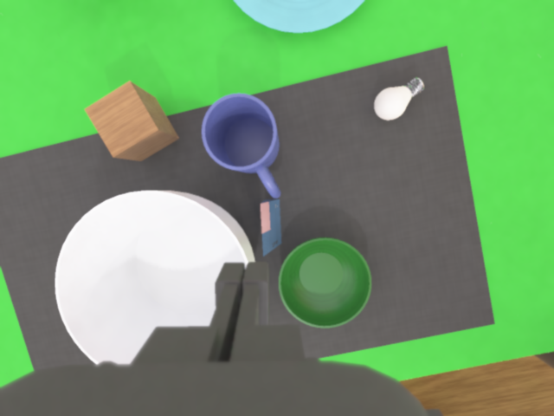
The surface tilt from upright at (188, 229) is 90°.
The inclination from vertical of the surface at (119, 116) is 90°.
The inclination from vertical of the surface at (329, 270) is 90°.
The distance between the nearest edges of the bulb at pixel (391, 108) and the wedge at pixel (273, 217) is 15.1 cm.
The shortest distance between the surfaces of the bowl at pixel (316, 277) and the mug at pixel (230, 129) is 6.0 cm.
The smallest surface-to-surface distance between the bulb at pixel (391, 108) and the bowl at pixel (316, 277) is 14.7 cm.
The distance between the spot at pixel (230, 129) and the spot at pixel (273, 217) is 11.8 cm.
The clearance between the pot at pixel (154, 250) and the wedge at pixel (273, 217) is 1.0 cm.
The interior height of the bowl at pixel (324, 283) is 3.4 cm.
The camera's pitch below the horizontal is 84°.
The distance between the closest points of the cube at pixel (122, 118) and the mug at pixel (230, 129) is 5.5 cm.
